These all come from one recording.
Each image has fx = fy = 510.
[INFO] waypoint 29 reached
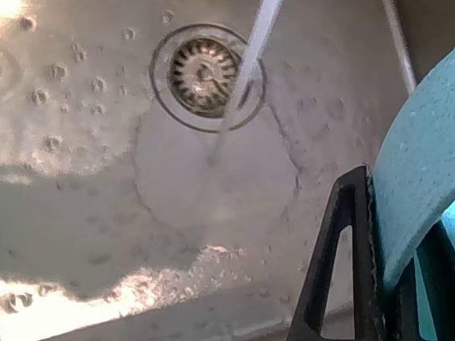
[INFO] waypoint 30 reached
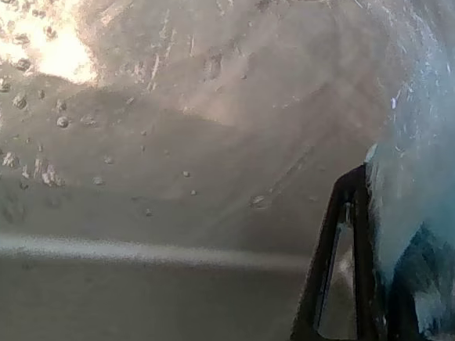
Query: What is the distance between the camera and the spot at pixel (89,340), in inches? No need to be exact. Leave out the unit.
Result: 12
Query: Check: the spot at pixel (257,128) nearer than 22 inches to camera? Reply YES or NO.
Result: YES
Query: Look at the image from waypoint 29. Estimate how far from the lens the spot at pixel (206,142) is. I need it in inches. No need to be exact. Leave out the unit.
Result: 21
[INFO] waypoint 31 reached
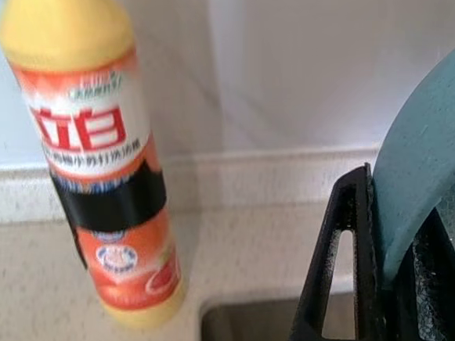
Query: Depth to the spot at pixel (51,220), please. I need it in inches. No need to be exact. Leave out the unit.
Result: 19
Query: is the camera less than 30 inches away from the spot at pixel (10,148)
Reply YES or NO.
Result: YES
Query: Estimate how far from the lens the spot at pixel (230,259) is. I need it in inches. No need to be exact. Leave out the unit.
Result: 16
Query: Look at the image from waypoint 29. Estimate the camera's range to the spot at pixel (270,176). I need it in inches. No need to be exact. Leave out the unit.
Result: 21
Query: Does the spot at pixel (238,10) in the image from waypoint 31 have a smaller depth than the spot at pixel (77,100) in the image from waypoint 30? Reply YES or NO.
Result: NO
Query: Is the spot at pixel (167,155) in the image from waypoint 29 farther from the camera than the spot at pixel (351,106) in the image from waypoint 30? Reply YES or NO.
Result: YES
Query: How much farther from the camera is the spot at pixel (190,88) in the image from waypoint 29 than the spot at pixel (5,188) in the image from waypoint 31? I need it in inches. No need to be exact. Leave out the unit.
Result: 3
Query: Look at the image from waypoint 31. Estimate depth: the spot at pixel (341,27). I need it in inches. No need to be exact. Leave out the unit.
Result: 16
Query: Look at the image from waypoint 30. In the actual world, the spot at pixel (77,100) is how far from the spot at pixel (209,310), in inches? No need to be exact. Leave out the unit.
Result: 7
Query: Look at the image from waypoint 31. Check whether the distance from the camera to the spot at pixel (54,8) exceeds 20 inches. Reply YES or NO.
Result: NO
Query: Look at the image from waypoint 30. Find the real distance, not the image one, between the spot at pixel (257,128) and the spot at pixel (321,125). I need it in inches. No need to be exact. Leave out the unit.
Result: 2
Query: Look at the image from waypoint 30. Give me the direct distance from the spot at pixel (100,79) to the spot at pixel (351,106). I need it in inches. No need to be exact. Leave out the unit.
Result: 7
